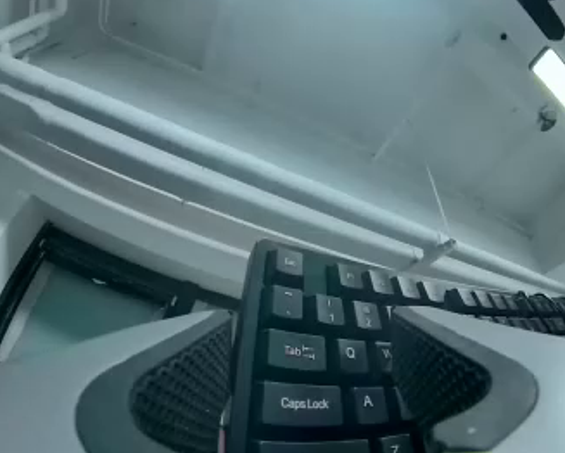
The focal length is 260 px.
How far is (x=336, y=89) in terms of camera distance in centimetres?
74.1

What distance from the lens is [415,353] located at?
3.16 inches

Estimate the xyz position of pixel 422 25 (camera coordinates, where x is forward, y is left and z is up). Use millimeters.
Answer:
(536, -390, 571)

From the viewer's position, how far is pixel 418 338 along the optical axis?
0.08 metres

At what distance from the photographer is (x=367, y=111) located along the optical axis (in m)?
0.78

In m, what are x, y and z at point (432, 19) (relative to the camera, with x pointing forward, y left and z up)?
(0.517, -0.417, 0.583)

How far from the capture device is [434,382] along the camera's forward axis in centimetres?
7.0

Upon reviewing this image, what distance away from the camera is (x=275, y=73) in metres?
0.73

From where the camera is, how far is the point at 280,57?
694 millimetres

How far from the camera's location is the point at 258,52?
2.261ft

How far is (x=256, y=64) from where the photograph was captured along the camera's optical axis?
0.72m
